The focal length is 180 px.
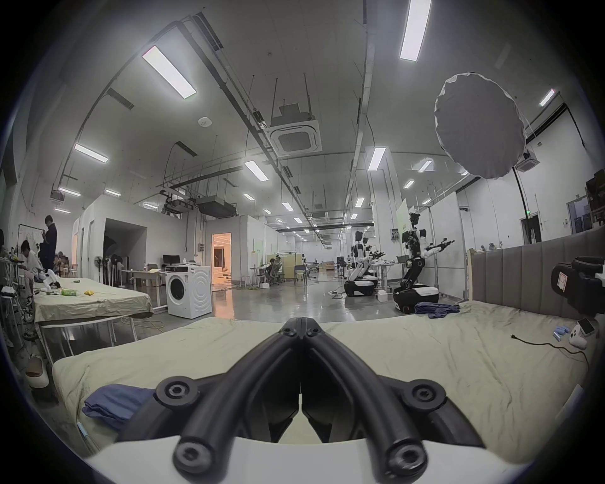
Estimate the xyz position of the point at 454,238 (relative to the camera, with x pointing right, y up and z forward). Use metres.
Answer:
(2.551, 0.080, 2.308)

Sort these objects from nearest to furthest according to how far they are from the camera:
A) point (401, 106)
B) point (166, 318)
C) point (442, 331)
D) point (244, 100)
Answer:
point (442, 331)
point (166, 318)
point (244, 100)
point (401, 106)

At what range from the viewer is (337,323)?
1.00 m

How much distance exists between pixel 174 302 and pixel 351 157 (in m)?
7.74

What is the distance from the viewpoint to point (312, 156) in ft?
22.66

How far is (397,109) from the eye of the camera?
407.0 cm

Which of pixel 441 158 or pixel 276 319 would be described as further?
pixel 441 158

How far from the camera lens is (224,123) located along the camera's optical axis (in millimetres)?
4580

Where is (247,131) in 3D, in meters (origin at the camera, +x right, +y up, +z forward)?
(-1.835, 3.747, 5.083)

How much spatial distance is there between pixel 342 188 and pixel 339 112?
4.57 m

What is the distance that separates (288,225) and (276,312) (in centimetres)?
610.9

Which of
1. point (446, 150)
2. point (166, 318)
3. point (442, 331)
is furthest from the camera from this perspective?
point (166, 318)

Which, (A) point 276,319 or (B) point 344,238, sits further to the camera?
(B) point 344,238

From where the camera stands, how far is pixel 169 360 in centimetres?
46.1

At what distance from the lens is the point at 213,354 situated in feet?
1.94

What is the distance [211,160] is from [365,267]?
280.10 inches

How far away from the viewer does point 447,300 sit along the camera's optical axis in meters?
2.41

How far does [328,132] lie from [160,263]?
818.1 centimetres

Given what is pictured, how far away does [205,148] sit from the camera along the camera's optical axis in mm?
5668

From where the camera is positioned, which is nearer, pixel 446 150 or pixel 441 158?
pixel 446 150

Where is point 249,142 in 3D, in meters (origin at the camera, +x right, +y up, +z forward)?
(-1.937, 3.658, 5.697)

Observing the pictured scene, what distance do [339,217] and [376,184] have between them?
9.271 feet

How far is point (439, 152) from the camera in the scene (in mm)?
5695
